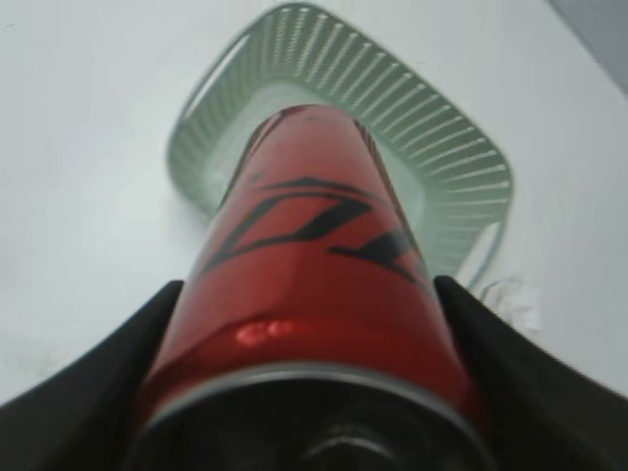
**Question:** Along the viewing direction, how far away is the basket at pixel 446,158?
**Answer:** 363 mm

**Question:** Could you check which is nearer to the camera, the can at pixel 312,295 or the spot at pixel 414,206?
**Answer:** the can at pixel 312,295

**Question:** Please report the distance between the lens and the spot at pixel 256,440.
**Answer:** 74 mm

